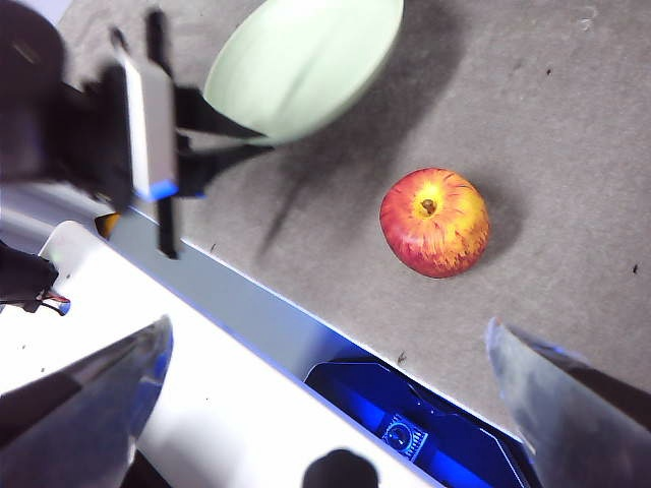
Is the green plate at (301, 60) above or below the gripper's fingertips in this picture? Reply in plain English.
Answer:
In the picture, the green plate at (301, 60) is above the gripper's fingertips.
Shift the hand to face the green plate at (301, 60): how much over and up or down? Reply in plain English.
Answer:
2.8 cm left and 7.6 cm up in the end effector's frame.
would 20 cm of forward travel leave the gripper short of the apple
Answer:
no
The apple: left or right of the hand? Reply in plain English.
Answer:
The answer is right.
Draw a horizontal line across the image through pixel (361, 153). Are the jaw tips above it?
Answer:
No.
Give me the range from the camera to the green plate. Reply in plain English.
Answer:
41.9 cm or so.
